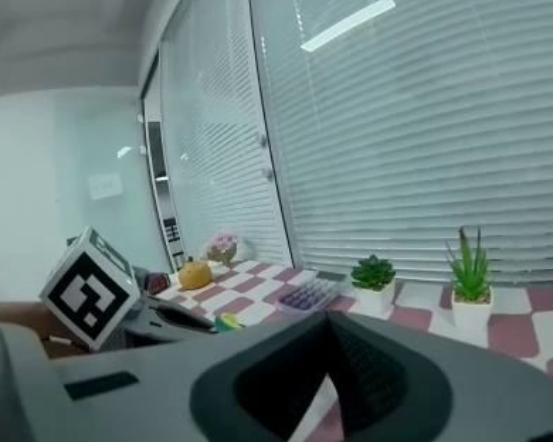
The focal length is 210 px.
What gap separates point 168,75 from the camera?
122.2 centimetres

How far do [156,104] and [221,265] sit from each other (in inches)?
84.17

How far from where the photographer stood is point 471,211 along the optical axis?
262 mm

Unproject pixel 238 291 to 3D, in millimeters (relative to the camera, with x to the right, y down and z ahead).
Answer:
(-98, 177, 543)

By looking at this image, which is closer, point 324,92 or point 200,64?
point 324,92

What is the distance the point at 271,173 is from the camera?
591 millimetres

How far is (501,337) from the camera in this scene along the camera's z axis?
15.0 cm

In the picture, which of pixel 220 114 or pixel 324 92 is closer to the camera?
pixel 324 92

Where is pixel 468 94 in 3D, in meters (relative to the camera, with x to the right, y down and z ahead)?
(0.296, -0.207, 0.220)

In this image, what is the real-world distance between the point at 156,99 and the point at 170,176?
121.5 centimetres

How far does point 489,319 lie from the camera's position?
18.2cm

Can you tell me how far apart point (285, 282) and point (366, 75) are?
19.71 inches

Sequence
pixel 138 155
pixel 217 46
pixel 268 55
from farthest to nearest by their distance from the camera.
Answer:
pixel 138 155 → pixel 217 46 → pixel 268 55

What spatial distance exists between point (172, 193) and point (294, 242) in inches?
44.49

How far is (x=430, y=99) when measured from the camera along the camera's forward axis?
27.1cm

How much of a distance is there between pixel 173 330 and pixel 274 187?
0.456m

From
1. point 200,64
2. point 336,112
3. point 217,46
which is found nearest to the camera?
point 336,112

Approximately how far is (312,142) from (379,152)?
0.173 metres

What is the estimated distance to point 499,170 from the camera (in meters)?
0.213

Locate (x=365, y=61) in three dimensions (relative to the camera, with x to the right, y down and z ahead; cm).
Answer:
(16.2, -32.3, 33.9)

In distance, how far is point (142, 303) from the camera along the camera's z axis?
0.214 metres

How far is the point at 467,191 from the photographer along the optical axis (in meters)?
0.261

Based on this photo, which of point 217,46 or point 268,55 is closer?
point 268,55
